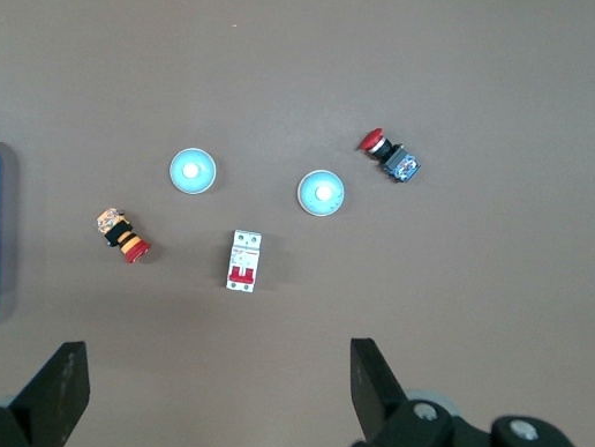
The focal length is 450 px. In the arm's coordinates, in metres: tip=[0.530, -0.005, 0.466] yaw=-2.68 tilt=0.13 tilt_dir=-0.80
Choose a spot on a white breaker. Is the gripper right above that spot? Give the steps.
White breaker: pixel (247, 241)
Going straight down, the gripper lands at: (251, 229)
Gap right in the picture ≈ -0.004 m
Gap up in the picture ≈ -0.012 m
Picture right, in the arm's axes = (cos(yaw), sin(yaw)) = (cos(-2.68), sin(-2.68)) = (-0.895, -0.445)
Picture up, in the arm's axes = (-sin(yaw), cos(yaw)) = (0.445, -0.895)
Move = gap right × picture right + gap up × picture up = -0.004 × (-0.895, -0.445) + (-0.012) × (0.445, -0.895) = (-0.002, 0.013) m
Target = tip + move = (0.530, -0.005) + (-0.002, 0.013) = (0.528, 0.008) m
Length of the move = √((-0.002)² + 0.013²) = 0.013 m
Lined up (within 0.02 m)? 0.013 < 0.02, so yes
